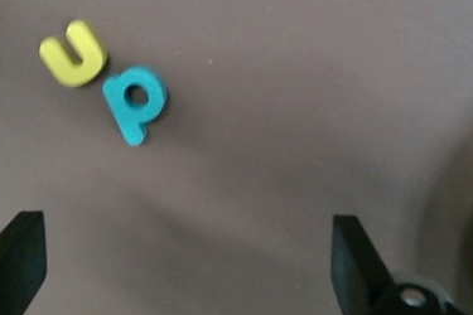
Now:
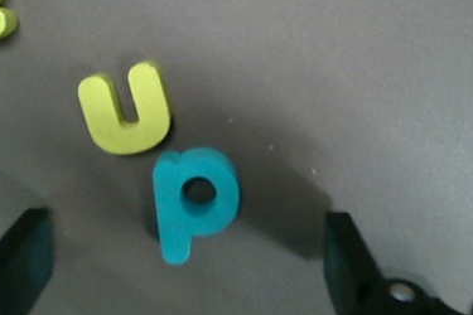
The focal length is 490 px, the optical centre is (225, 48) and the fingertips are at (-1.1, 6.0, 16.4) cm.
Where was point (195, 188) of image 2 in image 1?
[134, 92]
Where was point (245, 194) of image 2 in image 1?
[170, 88]
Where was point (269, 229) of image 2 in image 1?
[195, 109]
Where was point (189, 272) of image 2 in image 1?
[149, 152]
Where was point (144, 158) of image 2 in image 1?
[94, 83]
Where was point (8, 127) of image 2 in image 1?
[7, 90]
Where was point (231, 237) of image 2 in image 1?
[170, 120]
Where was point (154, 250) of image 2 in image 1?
[119, 139]
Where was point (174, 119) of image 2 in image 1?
[108, 52]
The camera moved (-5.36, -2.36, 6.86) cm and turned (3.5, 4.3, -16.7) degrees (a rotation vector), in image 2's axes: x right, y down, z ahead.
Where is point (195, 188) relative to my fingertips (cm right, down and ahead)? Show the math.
Same point in image 1: (134, 92)
Lens distortion: small
Without the rotation = (134, 92) rotated by (-3.5, -4.3, 16.7) degrees = (82, 89)
Shift in x = 82 - 195 = -113 px
Pixels from centre = 82 - 225 = -143 px
Depth = (focal length * move right - pixels from centre * move ahead) / shift = (490 * (-5.36) - (-143) * 6.86) / (-113) = (-2626.4 - (-980.98)) / (-113) = -1645.42 / (-113) = 14.6 cm
Right of the camera = (x - centre x) * depth / focal length = (195 - 225) * 14.6 / 490 = -0.9 cm
Down from the camera = (y - centre y) * depth / focal length = (188 - 48) * 14.6 / 490 = 4.2 cm
Offset = (right, down, depth) - fingertips = (-0.9, 4.2, 14.6) - (-1.1, 6.0, 16.4) = (0.2, -1.8, -1.8) cm
Between the fingers? no
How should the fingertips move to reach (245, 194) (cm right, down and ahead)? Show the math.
Same point in image 1: (170, 88)
Lens distortion: small
Without the rotation = (170, 88) rotated by (-3.5, -4.3, 16.7) degrees = (119, 95)
Shift in x = 119 - 245 = -126 px
Pixels from centre = 119 - 225 = -106 px
Depth = (focal length * move right - pixels from centre * move ahead) / shift = (490 * (-5.36) - (-106) * 6.86) / (-126) = (-2626.4 - (-727.16)) / (-126) = -1899.24 / (-126) = 15.1 cm
Right of the camera = (x - centre x) * depth / focal length = (245 - 225) * 15.1 / 490 = 0.6 cm
Down from the camera = (y - centre y) * depth / focal length = (194 - 48) * 15.1 / 490 = 4.5 cm
Offset = (right, down, depth) - fingertips = (0.6, 4.5, 15.1) - (-1.1, 6.0, 16.4) = (1.7, -1.5, -1.3) cm
Between the fingers? maybe
